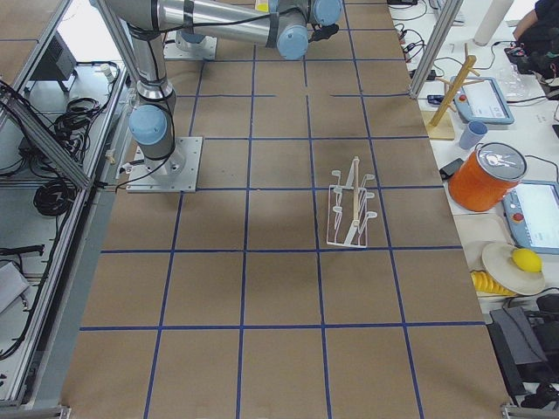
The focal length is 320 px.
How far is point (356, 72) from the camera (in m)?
1.49
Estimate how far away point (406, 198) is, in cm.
115.4
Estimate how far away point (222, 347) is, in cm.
91.5
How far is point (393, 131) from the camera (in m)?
1.31
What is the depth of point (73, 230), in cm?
184.9
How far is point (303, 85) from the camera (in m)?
1.45
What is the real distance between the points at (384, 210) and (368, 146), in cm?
28.9
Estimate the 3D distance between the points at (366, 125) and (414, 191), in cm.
34.8
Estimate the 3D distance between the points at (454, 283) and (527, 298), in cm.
27.7
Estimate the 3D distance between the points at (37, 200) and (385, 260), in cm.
194.8
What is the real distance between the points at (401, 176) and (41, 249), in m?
1.88
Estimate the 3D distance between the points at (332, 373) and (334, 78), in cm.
119.5
